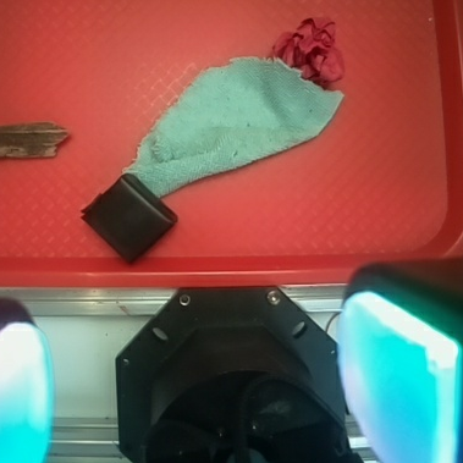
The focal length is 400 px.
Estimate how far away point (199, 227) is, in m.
0.282
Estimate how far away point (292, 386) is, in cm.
20.4
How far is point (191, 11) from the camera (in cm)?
29.3
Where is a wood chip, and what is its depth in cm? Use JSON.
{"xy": [16, 141], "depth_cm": 27.2}
